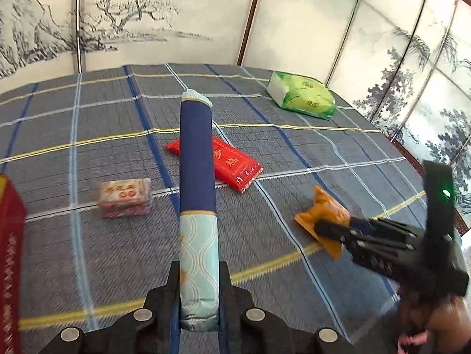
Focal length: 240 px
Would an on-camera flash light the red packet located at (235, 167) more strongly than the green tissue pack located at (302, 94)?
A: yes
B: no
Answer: A
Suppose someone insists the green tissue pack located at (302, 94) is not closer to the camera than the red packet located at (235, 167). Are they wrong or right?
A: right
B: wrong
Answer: A
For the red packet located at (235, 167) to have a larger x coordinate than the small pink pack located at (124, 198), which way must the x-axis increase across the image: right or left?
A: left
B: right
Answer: B
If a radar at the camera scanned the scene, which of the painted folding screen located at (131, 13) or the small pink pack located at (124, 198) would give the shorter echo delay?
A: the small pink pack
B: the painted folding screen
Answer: A
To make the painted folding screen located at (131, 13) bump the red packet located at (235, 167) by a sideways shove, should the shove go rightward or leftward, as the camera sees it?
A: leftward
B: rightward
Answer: B
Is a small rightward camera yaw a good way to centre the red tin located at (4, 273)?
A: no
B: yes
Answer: A
